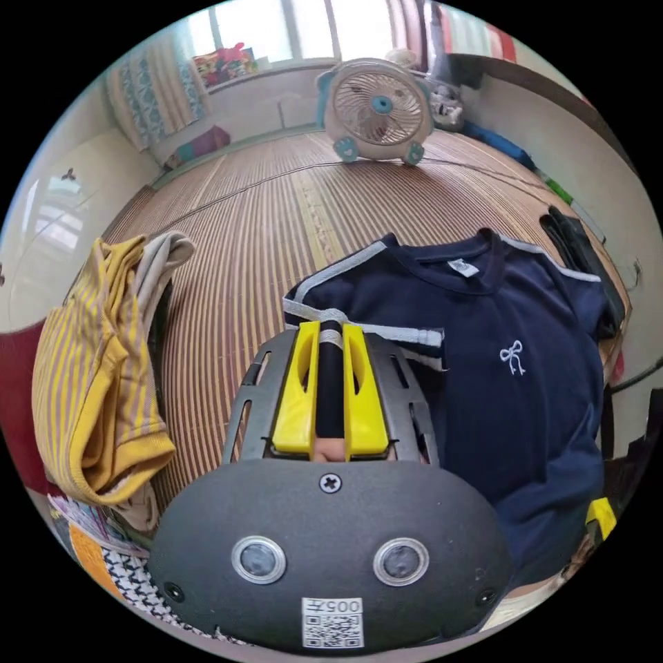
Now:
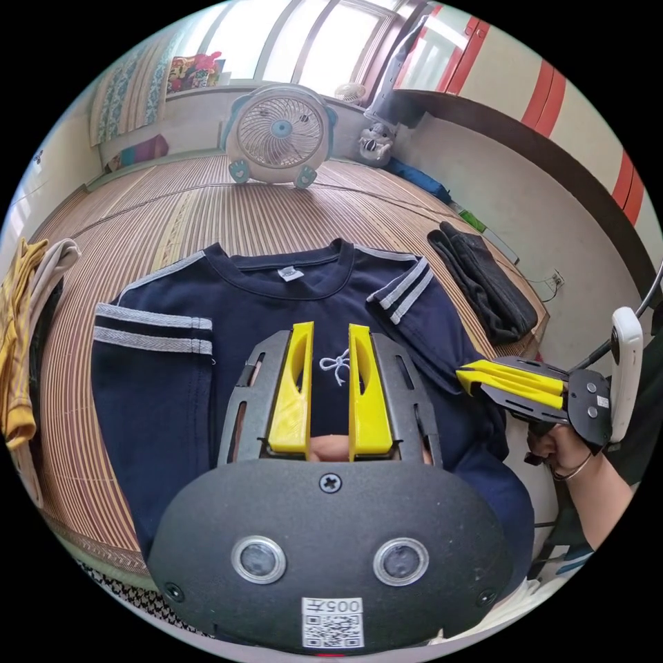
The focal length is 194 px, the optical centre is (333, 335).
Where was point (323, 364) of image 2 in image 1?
[502, 355]
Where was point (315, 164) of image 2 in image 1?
[421, 139]
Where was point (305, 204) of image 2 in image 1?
[425, 182]
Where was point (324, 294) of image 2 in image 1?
[492, 289]
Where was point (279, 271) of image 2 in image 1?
[450, 264]
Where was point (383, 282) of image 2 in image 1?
[527, 275]
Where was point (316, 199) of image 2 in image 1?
[431, 176]
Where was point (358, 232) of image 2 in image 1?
[486, 214]
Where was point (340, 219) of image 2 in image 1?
[465, 200]
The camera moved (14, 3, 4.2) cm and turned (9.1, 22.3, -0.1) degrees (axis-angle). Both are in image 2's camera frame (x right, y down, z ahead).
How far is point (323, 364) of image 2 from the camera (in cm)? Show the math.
Match in image 1: (502, 355)
Lens distortion: too large to triangulate
Depth by eye ≈ 21.3 cm
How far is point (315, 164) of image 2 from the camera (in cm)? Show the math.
Match in image 1: (421, 139)
Lens distortion: too large to triangulate
Depth by eye ≈ 44.4 cm
